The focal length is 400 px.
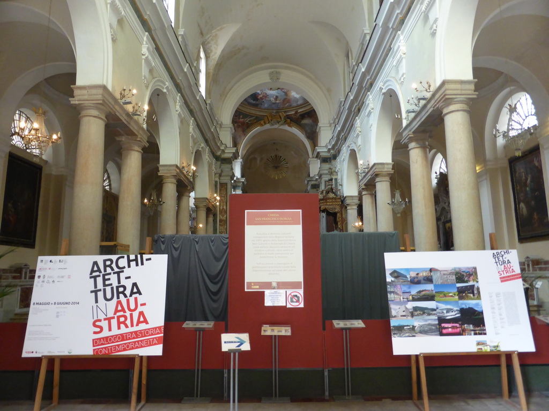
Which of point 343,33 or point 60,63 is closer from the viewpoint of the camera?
point 60,63

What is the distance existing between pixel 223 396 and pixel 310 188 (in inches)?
837

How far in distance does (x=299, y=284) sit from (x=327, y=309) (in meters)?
2.67

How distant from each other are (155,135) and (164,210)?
9.37 ft

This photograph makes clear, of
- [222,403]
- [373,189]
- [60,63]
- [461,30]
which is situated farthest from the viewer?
[373,189]

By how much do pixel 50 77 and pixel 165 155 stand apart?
12.0 feet

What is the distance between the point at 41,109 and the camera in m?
7.12

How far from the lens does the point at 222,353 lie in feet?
17.5

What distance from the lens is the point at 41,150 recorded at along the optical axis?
23.7 feet

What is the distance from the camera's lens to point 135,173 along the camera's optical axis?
28.9 feet

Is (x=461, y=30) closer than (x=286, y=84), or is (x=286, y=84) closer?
(x=461, y=30)

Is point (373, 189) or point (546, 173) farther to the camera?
point (373, 189)

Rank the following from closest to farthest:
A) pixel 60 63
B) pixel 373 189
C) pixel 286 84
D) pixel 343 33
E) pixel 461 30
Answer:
pixel 461 30, pixel 60 63, pixel 373 189, pixel 343 33, pixel 286 84

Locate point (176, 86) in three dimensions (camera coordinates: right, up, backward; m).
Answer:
(-3.08, 3.74, -12.67)

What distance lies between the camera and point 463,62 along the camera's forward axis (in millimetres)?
7254

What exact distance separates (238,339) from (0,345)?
3334mm

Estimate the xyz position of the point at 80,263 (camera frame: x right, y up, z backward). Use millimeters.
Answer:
(-2384, -714, -4938)

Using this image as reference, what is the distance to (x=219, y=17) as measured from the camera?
16266mm

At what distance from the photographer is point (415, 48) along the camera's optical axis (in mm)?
8836

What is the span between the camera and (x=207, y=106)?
1784cm

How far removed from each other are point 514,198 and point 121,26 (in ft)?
37.6

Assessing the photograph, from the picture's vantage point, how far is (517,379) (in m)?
4.64

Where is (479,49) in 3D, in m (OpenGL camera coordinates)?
(4.90, 3.74, -9.64)
